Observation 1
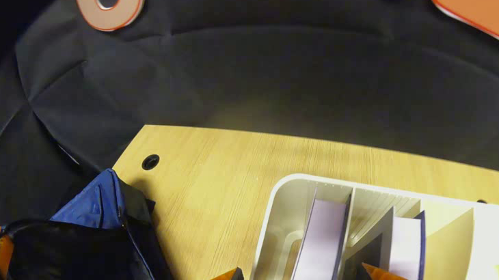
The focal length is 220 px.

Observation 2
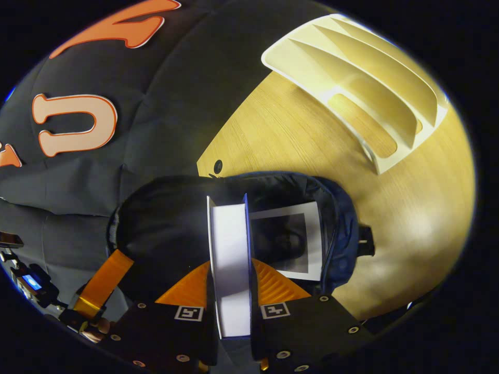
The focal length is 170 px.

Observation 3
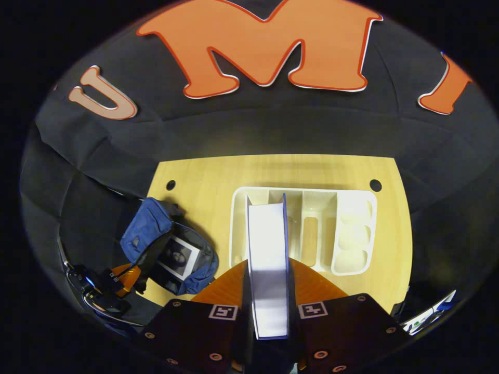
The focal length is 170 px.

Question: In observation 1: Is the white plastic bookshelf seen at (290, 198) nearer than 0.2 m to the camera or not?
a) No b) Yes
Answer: a) No

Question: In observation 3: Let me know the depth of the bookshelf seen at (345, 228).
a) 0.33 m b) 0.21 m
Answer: a) 0.33 m

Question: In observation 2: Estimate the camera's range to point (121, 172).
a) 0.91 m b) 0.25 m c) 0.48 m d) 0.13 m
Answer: c) 0.48 m

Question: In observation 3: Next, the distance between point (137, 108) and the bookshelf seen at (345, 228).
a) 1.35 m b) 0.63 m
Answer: b) 0.63 m

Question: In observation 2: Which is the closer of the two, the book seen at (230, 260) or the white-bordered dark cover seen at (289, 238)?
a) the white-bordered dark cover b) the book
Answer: b) the book

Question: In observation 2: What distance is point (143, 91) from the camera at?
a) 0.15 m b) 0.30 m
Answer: b) 0.30 m

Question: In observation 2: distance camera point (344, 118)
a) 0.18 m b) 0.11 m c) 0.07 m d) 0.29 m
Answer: d) 0.29 m

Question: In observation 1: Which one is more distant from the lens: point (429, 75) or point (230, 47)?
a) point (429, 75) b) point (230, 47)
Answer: b) point (230, 47)

